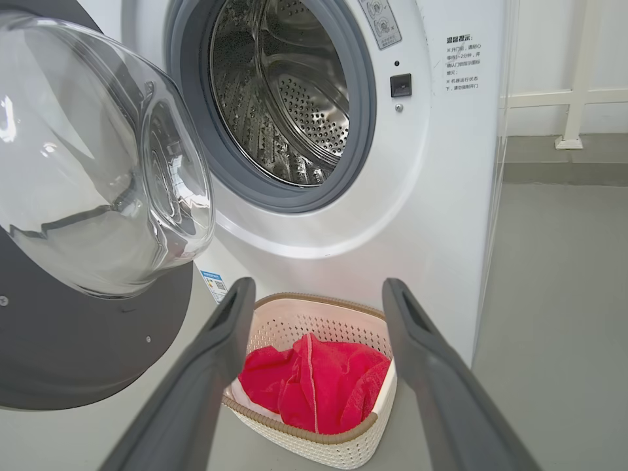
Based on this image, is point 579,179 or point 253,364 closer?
point 253,364

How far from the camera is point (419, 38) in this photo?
13.01 inches

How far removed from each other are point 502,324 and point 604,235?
43.2 cm

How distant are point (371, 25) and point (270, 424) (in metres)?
0.490

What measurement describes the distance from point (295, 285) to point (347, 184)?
243 mm

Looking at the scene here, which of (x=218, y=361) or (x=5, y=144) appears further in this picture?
(x=5, y=144)

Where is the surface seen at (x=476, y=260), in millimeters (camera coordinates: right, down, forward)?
(208, 32, 414)

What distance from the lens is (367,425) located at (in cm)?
37.2

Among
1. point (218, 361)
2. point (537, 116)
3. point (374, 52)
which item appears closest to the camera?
point (218, 361)

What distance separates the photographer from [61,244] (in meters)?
0.258

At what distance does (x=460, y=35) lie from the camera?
30.4 centimetres

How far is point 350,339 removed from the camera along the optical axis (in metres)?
0.592

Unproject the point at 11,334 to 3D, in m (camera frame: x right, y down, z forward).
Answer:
(-0.217, 0.070, 0.216)

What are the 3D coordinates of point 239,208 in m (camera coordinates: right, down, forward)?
(-0.138, -0.050, 0.601)

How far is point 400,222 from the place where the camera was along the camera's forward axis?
43.6cm

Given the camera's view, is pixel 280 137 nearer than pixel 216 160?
No

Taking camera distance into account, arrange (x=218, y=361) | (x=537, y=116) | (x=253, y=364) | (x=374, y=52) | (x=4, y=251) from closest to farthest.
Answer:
1. (x=218, y=361)
2. (x=4, y=251)
3. (x=374, y=52)
4. (x=253, y=364)
5. (x=537, y=116)

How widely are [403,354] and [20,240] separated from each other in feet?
0.947

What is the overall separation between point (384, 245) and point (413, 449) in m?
0.316

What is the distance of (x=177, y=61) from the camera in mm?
496

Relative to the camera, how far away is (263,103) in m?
0.848

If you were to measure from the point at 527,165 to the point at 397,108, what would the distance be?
2.999 ft

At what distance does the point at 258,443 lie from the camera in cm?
52.3
